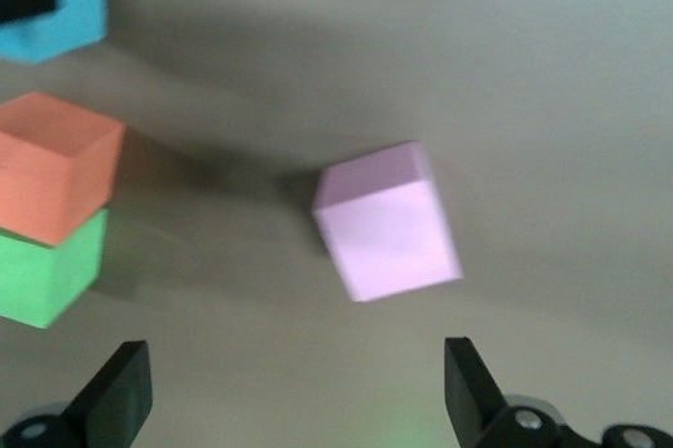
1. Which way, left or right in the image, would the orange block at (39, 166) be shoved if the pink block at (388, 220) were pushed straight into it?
left
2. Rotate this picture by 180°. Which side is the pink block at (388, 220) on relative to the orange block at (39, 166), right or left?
left
